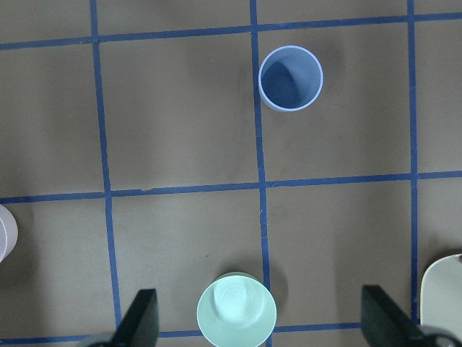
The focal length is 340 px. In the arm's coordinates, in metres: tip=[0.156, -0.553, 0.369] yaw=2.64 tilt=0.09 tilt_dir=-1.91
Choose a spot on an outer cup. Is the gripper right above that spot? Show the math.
Outer cup: pixel (291, 76)
Going straight down, the gripper lands at: (244, 204)
Gap right in the image ≈ 0.073 m
Gap up in the image ≈ 0.194 m
Image right, in the arm's axes = (cos(yaw), sin(yaw)) = (cos(2.64), sin(2.64)) = (-0.877, 0.481)
Image up, in the arm's axes = (-sin(yaw), cos(yaw)) = (-0.481, -0.877)
Move = gap right * image right + gap up * image up = 0.073 * (-0.877, 0.481) + 0.194 * (-0.481, -0.877) = (-0.157, -0.135) m
Target = tip + move = (0.156, -0.553) + (-0.157, -0.135) = (-0.001, -0.688) m
Distance to move = sqrt((-0.157)^2 + (-0.135)^2) = 0.207 m
Lined up (within 0.02 m)? 0.207 >= 0.02, so no
